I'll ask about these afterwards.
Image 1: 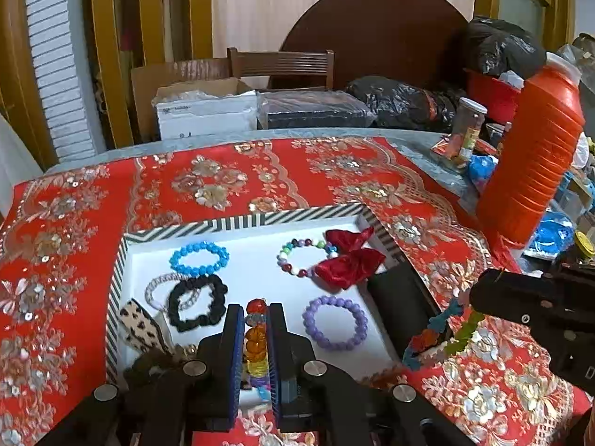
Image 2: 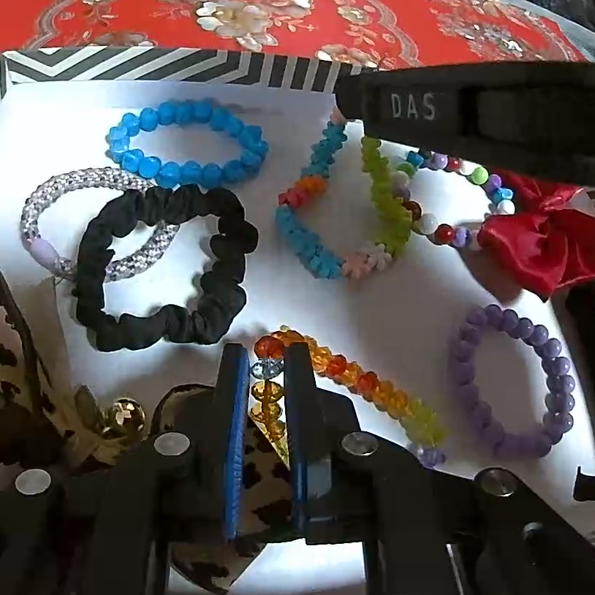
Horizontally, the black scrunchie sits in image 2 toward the left.
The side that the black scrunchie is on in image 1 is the left.
